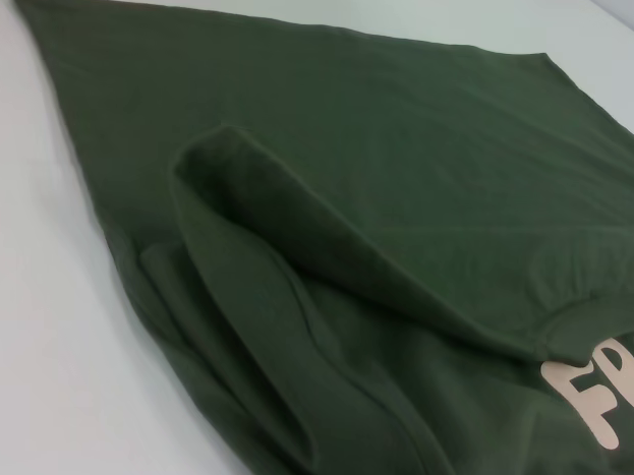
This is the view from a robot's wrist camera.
Query: i need the depth for the spot at (66,77)
Result: around 13.4in
Query: How far does the camera sit from the letters at (603,403)?
Result: around 11.3in
Query: Distance of the spot at (565,147) relative to the letters at (603,403)?
Result: around 10.4in
Query: The spot at (565,147) vs the spot at (72,166), which is nearer the lens?
Result: the spot at (72,166)
